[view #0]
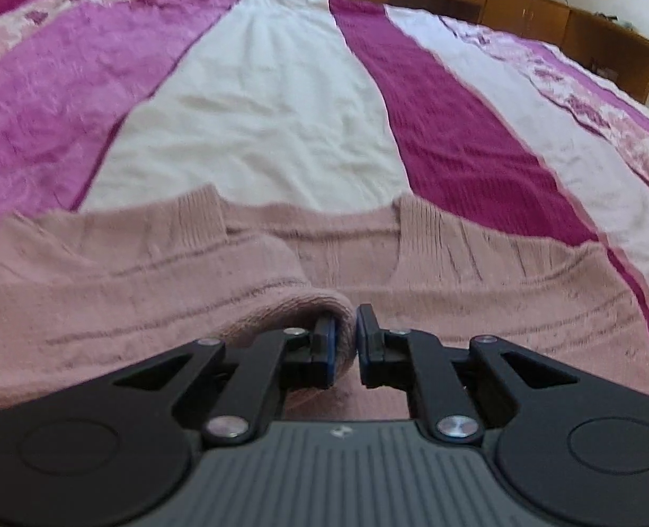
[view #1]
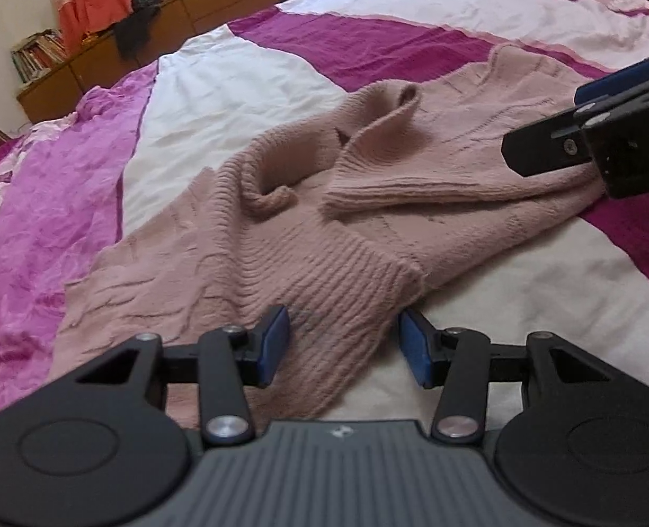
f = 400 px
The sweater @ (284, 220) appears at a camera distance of 223 mm.
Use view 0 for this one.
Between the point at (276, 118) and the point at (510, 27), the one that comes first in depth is the point at (276, 118).
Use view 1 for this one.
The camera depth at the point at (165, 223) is 325 mm.
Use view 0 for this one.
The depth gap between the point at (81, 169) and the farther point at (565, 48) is 1444 mm.
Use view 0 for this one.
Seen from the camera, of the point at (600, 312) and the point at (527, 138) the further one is the point at (527, 138).
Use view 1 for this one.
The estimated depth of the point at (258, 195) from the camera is 233 mm.
